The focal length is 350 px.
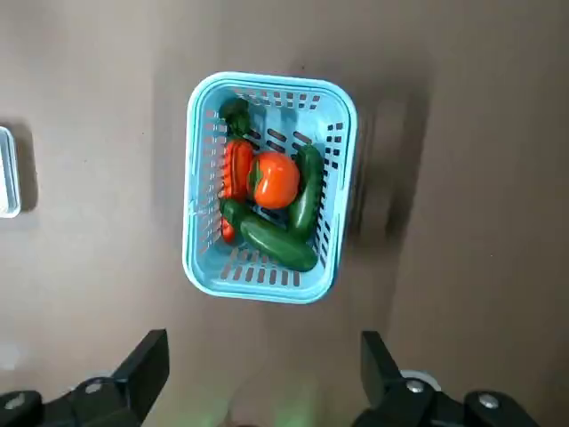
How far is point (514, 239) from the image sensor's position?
578 mm

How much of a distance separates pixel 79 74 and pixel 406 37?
506 millimetres

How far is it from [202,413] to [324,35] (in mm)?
709

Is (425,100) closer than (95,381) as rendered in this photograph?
No

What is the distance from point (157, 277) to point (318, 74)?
1.430ft

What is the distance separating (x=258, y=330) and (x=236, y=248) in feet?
0.567

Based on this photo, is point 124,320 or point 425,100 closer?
point 425,100

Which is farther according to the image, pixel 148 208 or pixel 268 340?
pixel 268 340

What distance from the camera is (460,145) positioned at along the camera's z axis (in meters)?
0.546

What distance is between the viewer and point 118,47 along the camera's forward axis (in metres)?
0.523

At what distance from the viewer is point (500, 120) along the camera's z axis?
53.7 cm

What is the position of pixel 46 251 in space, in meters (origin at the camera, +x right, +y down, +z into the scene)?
(-0.419, 0.064, 0.598)

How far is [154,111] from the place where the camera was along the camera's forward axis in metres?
0.544

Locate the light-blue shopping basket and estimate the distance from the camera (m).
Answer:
[200, 213], 0.450 m

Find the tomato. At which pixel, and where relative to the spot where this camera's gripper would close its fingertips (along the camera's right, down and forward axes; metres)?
[274,179], offset (-0.007, -0.104, 0.323)

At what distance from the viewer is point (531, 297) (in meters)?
0.601

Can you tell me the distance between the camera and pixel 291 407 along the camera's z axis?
660 millimetres

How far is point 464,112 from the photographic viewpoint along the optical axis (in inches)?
21.06

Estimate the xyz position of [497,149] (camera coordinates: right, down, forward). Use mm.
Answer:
(339, -104, 547)
